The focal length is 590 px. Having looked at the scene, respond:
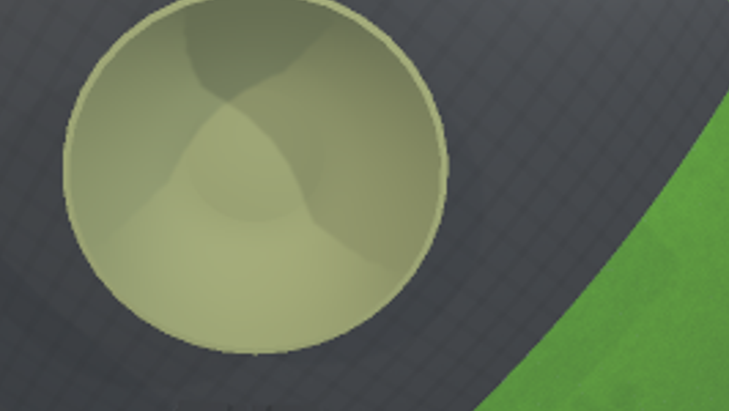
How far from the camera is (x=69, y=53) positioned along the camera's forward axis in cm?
23.9

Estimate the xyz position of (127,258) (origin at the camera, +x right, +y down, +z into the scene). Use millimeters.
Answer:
(-104, 24, 242)

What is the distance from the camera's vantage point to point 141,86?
229 millimetres

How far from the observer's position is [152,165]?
25.5 centimetres

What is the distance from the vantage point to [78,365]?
0.969 feet

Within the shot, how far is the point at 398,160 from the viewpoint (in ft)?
0.847

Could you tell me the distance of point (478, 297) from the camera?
1.056 ft

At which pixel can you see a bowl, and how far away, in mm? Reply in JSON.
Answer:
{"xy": [256, 168], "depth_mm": 270}

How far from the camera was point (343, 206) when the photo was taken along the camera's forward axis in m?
0.279

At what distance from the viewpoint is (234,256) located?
27.7 centimetres

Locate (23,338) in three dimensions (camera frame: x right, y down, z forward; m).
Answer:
(-0.189, 0.078, 0.284)
